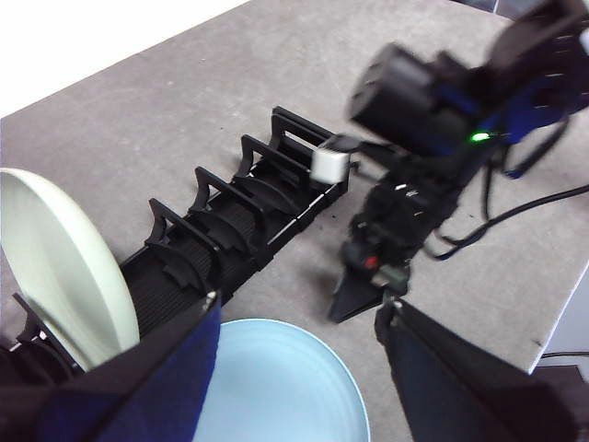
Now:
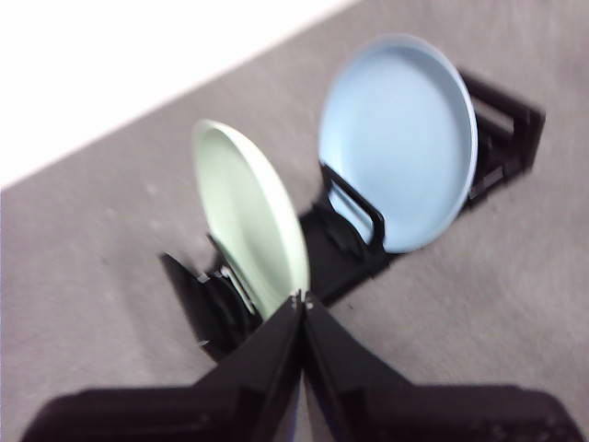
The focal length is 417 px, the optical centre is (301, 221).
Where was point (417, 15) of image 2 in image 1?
[237, 56]
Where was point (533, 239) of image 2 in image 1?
hidden
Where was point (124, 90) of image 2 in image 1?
out of view
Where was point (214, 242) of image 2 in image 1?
[25, 299]
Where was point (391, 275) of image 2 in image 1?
[233, 304]
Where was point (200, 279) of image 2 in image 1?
[10, 347]
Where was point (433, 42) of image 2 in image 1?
[254, 82]
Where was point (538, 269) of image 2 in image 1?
hidden
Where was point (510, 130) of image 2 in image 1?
hidden
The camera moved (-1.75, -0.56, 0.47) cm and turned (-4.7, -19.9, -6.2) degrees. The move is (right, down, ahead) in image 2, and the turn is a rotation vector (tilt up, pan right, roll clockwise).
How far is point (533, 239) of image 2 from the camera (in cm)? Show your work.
Match in image 1: hidden, so can't triangulate
Depth ≈ 42.8 cm
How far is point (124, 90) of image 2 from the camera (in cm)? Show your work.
Match in image 1: out of view, so can't triangulate
Depth ≈ 69.2 cm
